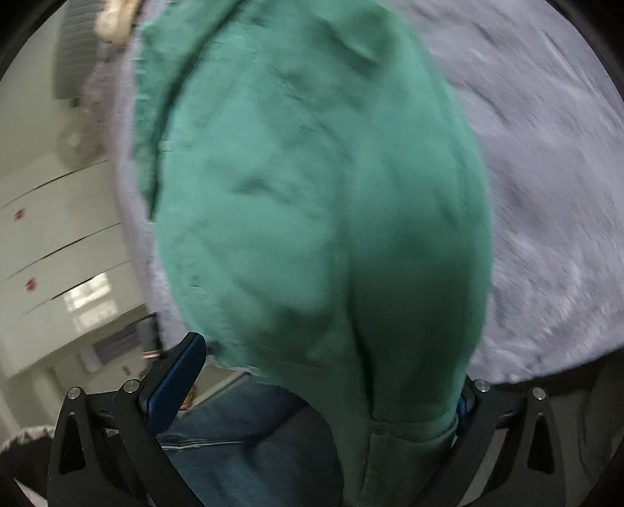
[request] How much extra depth does the spot at 105,219 have over the spot at 237,69?
1: 1.30 metres
2: 0.63 metres
3: 0.31 metres
[reply] 1: 1.30 metres
[request] Now find how far the spot at 112,343 is from the spot at 124,257.
1: 1.78 metres
2: 0.83 metres
[reply] 1: 1.78 metres
[request] Report the depth value at the spot at 124,257.
1: 3.20 metres
2: 1.51 metres
[reply] 2: 1.51 metres
